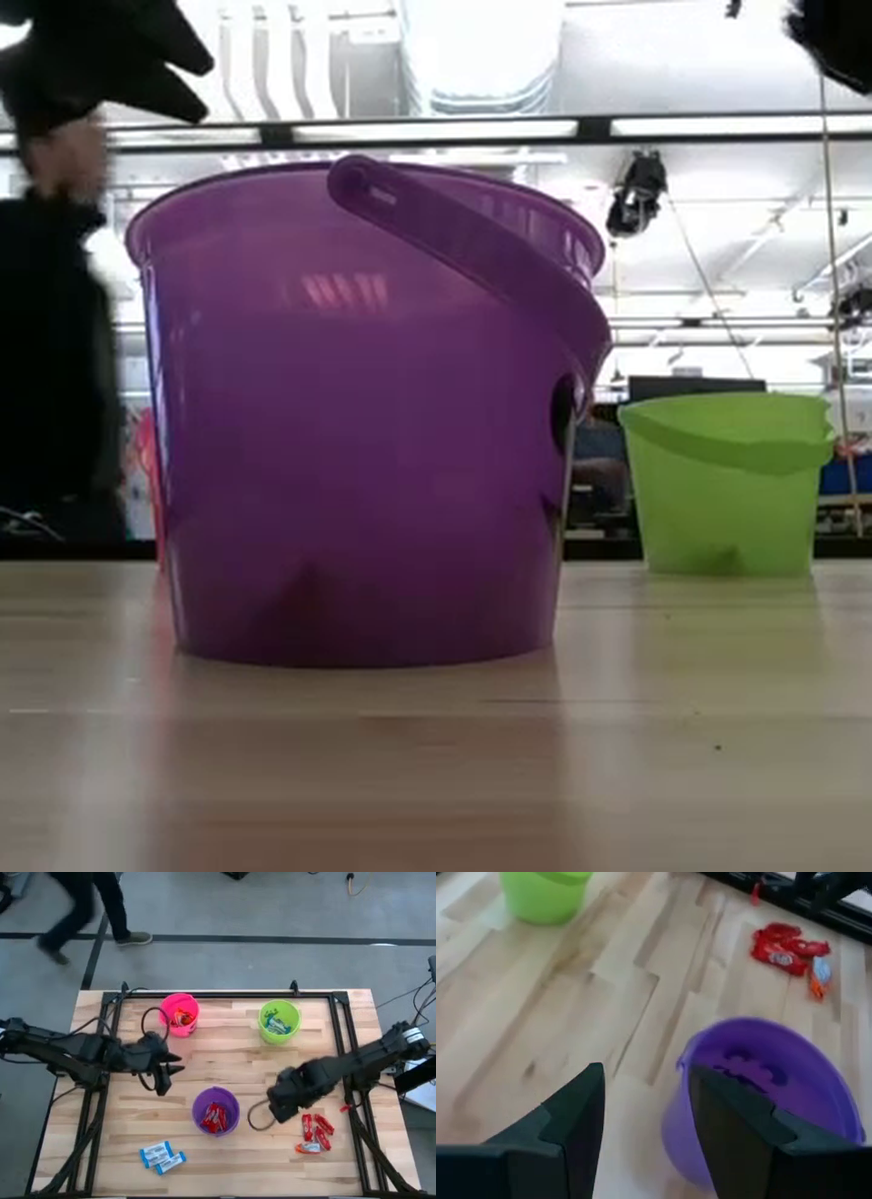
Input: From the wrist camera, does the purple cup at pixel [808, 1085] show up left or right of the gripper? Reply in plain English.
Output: To line up with the purple cup at pixel [808, 1085], the gripper must shift right.
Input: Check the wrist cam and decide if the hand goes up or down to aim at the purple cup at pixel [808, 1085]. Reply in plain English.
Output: Aiming the end effector at the purple cup at pixel [808, 1085] requires, in the camera image, a move down.
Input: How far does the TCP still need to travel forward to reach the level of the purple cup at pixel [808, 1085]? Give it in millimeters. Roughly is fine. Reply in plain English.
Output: Along where the gripper points, the separation between its tips and the purple cup at pixel [808, 1085] is 164 millimetres.
